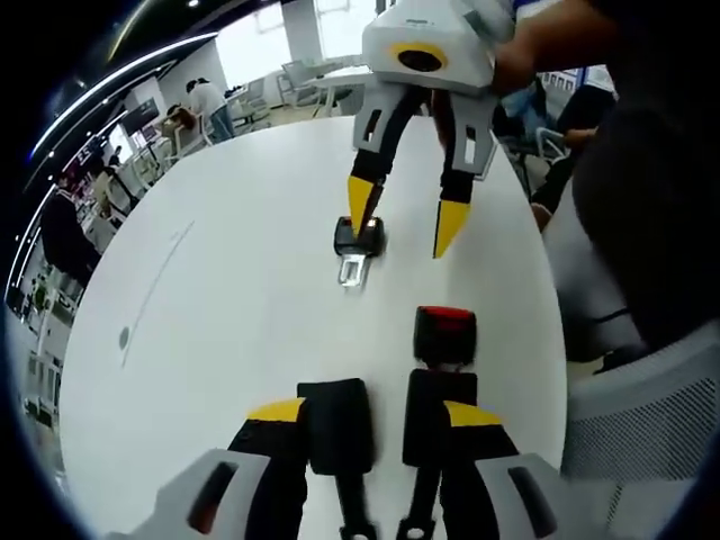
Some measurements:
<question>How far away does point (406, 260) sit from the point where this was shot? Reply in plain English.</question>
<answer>Depth: 9.9 inches.</answer>
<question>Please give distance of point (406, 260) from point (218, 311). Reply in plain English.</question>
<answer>Straight line: 8.8 inches.</answer>
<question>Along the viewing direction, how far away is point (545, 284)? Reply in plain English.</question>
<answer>Approximately 8.7 inches.</answer>
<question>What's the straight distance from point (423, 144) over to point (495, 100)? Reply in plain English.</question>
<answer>roughly 12.6 inches</answer>
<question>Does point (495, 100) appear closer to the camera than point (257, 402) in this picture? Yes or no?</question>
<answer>Yes</answer>
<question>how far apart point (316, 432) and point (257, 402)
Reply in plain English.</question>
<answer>Roughly 3.0 inches.</answer>
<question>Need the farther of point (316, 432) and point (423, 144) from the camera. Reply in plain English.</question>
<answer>Point (423, 144) sits farther back.</answer>
